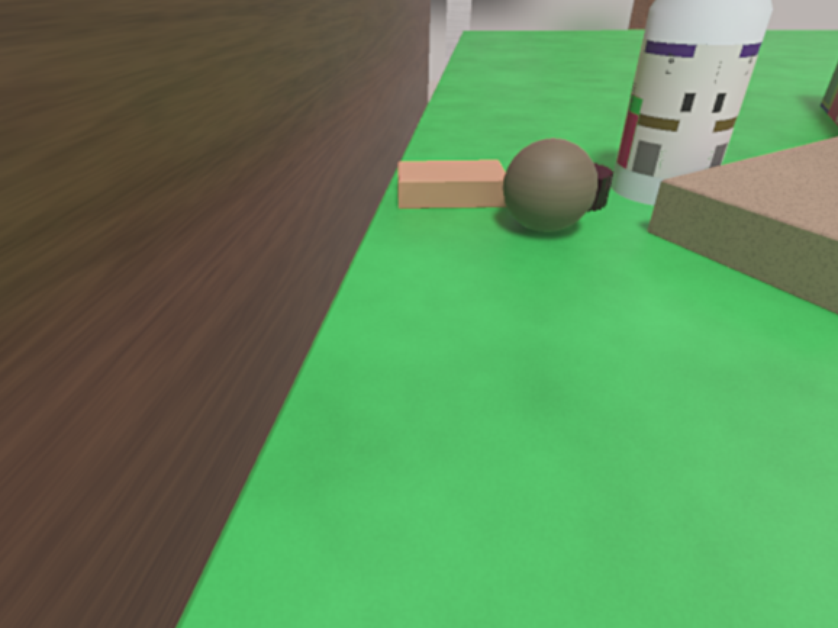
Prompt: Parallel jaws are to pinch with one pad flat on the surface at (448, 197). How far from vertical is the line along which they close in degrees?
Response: 90

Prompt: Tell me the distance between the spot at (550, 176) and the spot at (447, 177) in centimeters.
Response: 6.4

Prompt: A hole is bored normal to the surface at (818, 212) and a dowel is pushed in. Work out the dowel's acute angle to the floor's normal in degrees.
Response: 0

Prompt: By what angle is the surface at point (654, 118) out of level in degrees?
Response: 90

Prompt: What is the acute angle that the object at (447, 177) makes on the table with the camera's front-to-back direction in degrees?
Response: 87

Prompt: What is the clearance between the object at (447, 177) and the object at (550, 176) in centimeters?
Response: 0.9

